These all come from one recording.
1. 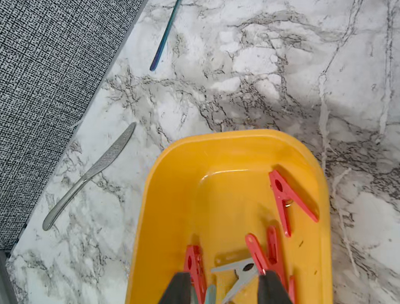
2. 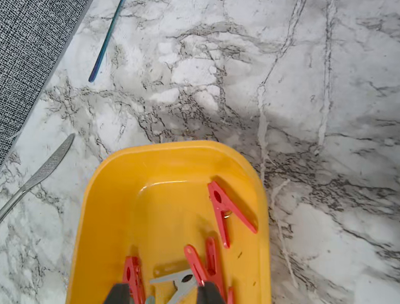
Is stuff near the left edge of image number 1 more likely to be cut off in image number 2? yes
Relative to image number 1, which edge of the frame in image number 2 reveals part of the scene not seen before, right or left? right
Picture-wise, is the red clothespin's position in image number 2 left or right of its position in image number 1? left
